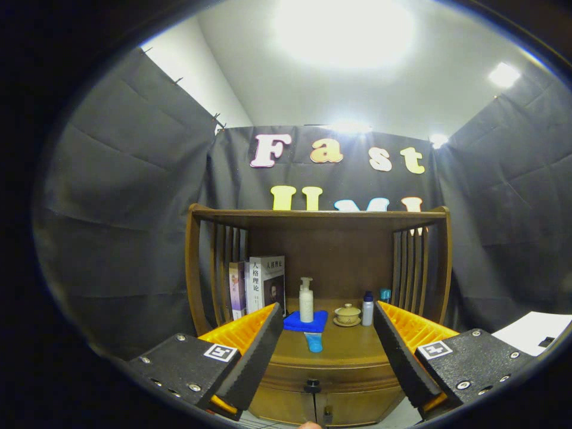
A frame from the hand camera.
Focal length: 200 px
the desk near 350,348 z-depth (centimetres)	35.7
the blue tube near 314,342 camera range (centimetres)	38.1
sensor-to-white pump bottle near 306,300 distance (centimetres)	53.9
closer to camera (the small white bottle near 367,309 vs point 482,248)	small white bottle near 367,309
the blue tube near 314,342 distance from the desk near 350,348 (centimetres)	9.3
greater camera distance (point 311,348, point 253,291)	point 253,291
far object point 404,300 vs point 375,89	point 375,89
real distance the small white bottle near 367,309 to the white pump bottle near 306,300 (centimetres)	19.1
